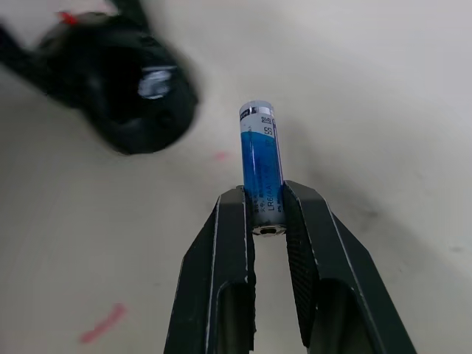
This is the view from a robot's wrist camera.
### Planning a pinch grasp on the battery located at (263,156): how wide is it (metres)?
About 0.013 metres.

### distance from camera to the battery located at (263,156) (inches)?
About 3.8 inches.

